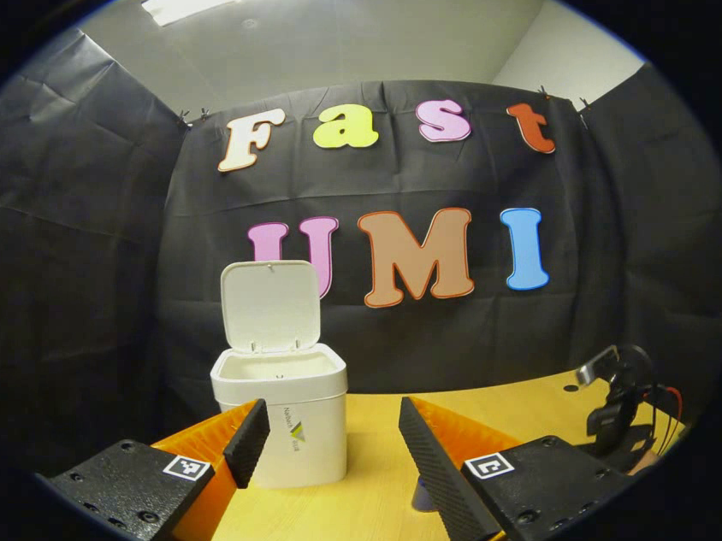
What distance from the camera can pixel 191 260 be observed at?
862 millimetres

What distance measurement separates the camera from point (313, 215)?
31.89 inches

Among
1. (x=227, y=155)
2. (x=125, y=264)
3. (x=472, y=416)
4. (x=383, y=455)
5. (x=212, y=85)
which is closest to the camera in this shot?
(x=383, y=455)

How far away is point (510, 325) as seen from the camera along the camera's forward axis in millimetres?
723

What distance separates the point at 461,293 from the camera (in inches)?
29.65

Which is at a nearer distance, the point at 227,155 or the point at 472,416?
the point at 472,416

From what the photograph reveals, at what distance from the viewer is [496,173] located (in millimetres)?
730

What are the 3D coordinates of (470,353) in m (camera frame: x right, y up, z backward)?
(0.340, -0.285, -0.750)

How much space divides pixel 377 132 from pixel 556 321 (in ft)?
3.02

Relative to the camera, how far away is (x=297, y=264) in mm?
501

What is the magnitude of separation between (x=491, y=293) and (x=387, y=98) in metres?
0.85

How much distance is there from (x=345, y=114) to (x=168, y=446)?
1072 millimetres

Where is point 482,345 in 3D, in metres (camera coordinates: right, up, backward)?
(0.378, -0.258, -0.742)

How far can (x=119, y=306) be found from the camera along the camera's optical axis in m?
0.62

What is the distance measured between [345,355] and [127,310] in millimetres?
776

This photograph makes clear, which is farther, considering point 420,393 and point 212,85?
point 212,85

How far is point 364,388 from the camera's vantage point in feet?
2.63

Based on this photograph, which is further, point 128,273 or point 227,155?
point 227,155

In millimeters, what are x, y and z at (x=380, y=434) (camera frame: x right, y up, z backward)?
(57, -449, -543)

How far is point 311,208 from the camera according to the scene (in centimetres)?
81.2

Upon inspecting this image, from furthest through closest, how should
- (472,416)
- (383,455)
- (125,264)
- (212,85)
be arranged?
1. (212,85)
2. (125,264)
3. (472,416)
4. (383,455)

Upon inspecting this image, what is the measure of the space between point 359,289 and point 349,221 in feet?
0.75

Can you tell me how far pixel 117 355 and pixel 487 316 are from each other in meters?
1.19
